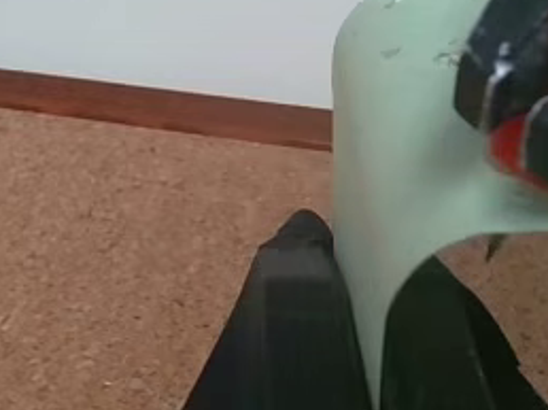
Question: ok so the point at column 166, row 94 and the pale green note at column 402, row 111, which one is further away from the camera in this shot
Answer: the point at column 166, row 94

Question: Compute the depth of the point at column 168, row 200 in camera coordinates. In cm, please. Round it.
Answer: 22 centimetres

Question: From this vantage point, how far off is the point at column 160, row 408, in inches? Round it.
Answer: 7 inches

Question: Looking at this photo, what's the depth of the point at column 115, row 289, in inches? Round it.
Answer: 8 inches

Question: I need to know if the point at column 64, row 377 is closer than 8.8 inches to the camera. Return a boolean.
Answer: true

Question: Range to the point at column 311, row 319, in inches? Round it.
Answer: 3 inches

